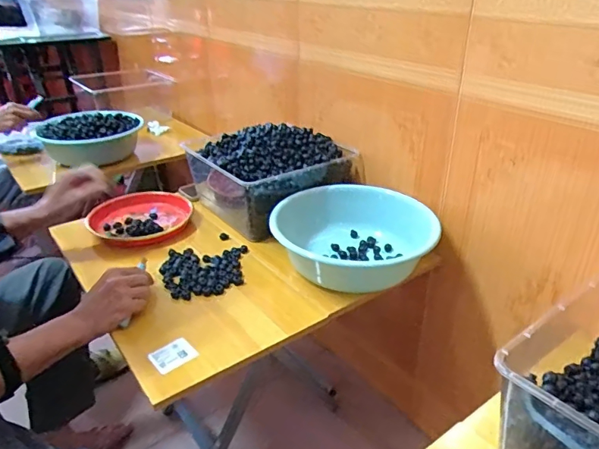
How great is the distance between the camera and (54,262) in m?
1.095

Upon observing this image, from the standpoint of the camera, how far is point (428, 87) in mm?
851

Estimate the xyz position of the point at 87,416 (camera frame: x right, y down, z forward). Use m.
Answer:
(-0.507, 0.460, 1.138)

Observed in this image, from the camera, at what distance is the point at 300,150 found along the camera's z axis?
105.0 centimetres

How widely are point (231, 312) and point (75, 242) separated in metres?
0.498

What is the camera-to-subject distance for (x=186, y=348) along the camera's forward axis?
0.724 meters

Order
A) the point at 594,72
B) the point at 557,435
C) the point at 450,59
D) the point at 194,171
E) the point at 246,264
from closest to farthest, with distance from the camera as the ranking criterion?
the point at 557,435 → the point at 594,72 → the point at 450,59 → the point at 246,264 → the point at 194,171

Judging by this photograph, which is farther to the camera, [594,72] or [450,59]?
[450,59]

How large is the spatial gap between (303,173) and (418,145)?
234 mm

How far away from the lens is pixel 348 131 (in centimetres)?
112.0

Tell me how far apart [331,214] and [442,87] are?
321 millimetres

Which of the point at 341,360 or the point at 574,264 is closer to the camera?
the point at 574,264

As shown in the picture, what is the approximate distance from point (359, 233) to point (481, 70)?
0.382m

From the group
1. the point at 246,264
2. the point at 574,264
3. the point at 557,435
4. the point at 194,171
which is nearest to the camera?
the point at 557,435

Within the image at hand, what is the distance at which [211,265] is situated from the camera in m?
0.904

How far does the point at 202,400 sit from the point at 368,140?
771 millimetres

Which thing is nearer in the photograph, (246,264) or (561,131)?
(561,131)

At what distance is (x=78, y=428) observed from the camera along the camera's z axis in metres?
1.115

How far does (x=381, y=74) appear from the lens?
94.9 centimetres

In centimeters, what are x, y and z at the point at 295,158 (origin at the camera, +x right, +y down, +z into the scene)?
(-0.9, -14.4, 103.4)

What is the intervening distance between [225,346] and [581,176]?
577 millimetres

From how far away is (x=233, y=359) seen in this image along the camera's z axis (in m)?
0.695

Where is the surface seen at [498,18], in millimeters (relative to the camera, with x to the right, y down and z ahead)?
(303, -313, 724)
